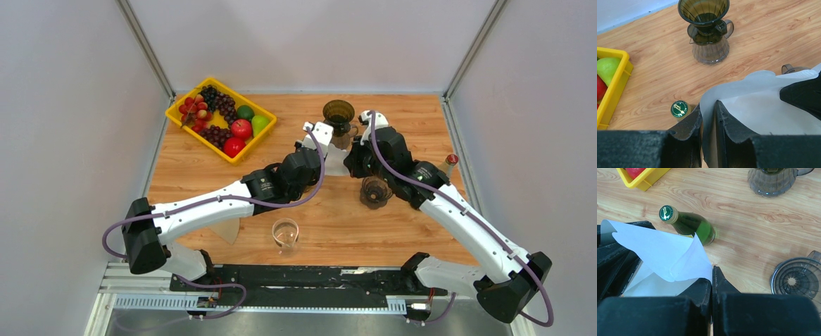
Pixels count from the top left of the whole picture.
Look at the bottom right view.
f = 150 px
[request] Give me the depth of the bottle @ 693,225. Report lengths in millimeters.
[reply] Around 288 mm.
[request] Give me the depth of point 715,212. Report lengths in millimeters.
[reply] Around 406 mm.
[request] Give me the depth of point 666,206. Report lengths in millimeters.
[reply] Around 232 mm.
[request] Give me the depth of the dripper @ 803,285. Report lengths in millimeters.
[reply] Around 308 mm.
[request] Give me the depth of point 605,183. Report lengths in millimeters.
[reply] Around 539 mm.
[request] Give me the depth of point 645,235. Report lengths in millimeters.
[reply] Around 124 mm.
